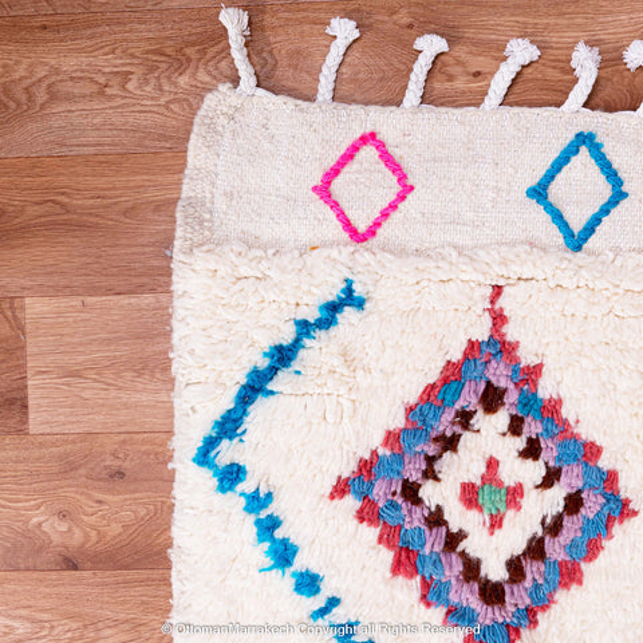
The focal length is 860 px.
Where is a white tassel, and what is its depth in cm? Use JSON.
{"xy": [239, 47], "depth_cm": 75.6}
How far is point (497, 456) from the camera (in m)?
0.744
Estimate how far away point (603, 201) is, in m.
0.750
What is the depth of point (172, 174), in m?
0.783
